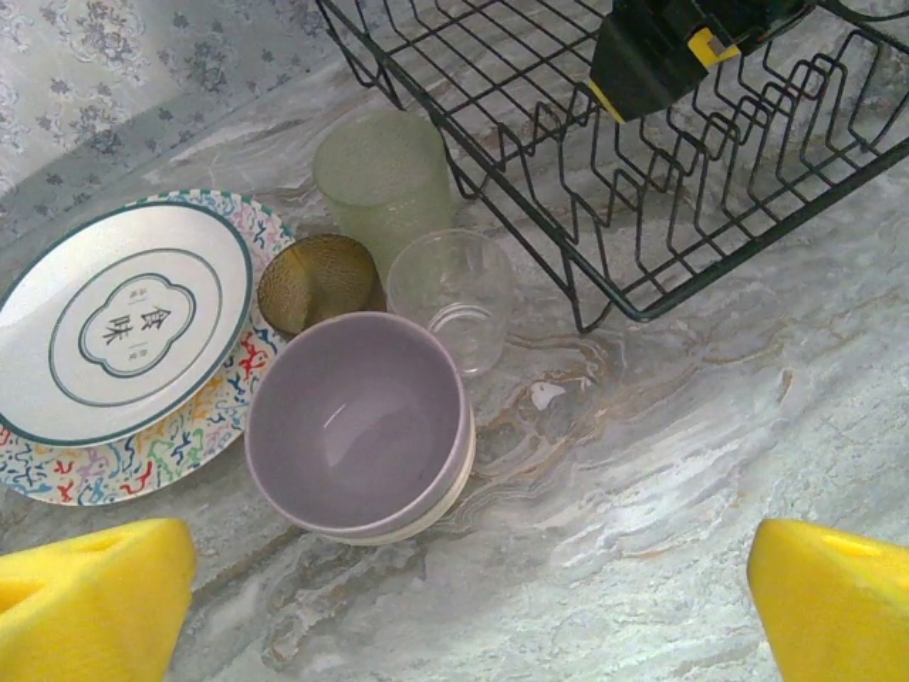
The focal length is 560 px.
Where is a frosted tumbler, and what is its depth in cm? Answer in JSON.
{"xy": [379, 171], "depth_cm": 32.1}
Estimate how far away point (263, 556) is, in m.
0.338
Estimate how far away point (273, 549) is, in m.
0.339
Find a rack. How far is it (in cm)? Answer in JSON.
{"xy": [641, 157], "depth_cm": 45.0}
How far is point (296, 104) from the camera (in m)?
0.539
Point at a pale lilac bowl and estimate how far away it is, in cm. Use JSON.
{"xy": [355, 422], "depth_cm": 33.5}
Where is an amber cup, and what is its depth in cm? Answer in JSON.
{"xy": [316, 280], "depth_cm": 33.9}
